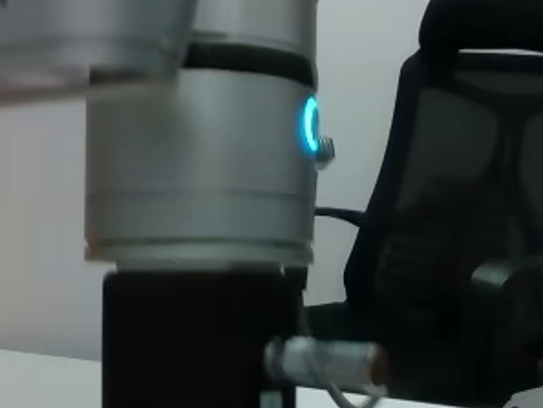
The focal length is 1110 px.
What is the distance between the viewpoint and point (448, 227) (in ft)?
7.600

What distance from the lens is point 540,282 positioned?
212.1 centimetres

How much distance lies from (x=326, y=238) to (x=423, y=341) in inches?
21.82

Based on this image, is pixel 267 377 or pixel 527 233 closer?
pixel 267 377

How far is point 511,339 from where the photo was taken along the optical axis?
2.045 meters

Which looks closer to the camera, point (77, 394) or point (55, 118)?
point (77, 394)

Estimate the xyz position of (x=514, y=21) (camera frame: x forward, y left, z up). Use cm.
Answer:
(224.2, -46.9, 35.2)

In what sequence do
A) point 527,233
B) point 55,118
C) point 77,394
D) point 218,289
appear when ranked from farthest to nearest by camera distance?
1. point 527,233
2. point 55,118
3. point 77,394
4. point 218,289

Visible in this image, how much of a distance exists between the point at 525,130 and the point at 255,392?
212.3 cm

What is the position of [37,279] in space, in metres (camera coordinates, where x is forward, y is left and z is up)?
(0.851, 0.181, -0.058)

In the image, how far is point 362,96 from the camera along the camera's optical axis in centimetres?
263.3

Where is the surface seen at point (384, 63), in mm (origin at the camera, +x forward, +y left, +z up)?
(2617, -258, 322)

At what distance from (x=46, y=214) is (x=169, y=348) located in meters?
0.634

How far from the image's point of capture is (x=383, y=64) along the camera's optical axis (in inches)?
103.06

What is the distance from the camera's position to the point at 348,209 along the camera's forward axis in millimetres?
2437

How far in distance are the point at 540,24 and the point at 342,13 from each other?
526mm

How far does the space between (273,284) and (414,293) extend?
83.22 inches

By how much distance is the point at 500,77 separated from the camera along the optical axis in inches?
90.75

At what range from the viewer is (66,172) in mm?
841

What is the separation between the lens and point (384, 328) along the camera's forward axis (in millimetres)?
2283

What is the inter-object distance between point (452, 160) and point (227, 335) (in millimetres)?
2155

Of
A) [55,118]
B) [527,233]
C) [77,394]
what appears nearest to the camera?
[77,394]
